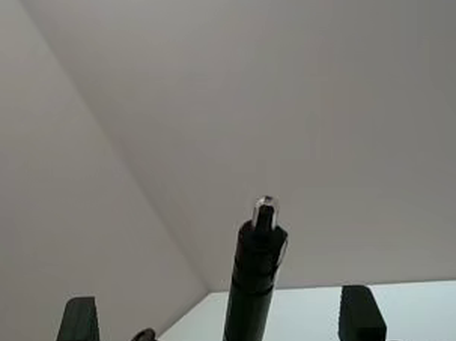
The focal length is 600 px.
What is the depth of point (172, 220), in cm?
102.3
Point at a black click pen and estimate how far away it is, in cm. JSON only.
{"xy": [262, 239], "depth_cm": 14.5}
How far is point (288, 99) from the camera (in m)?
0.685
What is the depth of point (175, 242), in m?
1.044
